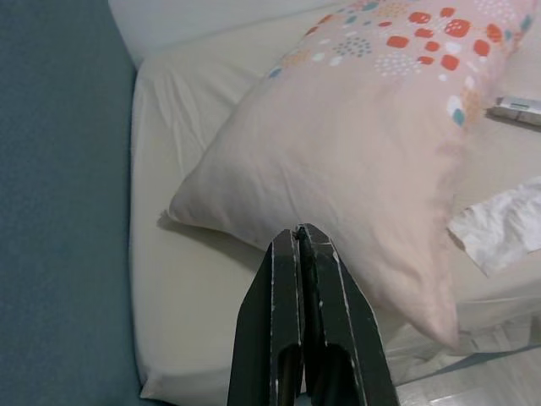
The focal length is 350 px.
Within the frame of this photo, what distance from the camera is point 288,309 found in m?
0.070

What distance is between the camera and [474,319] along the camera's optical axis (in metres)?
0.441

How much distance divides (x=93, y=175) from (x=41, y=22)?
0.194m

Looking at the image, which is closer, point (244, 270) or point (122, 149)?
point (244, 270)

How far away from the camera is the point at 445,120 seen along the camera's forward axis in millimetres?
434

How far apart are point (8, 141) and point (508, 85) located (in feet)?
2.396

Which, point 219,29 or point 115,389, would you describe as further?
point 219,29

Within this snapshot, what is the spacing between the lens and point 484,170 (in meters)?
0.505

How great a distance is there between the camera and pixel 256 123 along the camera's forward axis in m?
0.491

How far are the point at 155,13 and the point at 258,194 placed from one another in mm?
680

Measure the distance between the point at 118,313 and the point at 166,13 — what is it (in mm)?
743

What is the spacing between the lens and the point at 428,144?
419 millimetres

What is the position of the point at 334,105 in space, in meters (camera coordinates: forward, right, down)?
(0.471, 0.084, -0.133)

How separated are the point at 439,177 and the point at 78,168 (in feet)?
1.460

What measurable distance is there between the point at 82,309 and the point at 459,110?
1.694ft

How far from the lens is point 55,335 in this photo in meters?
0.313

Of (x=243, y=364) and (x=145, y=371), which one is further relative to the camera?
(x=145, y=371)

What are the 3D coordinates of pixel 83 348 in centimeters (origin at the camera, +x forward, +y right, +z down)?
(35.3, -19.8, 15.3)

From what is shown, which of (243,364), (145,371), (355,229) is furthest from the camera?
(145,371)

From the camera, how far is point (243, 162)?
458 mm

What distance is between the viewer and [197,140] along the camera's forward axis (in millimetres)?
685

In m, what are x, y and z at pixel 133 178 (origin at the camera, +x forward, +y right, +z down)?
(0.636, -0.260, -0.045)

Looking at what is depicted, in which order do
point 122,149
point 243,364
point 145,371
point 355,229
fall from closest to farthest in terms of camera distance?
point 243,364 < point 355,229 < point 145,371 < point 122,149
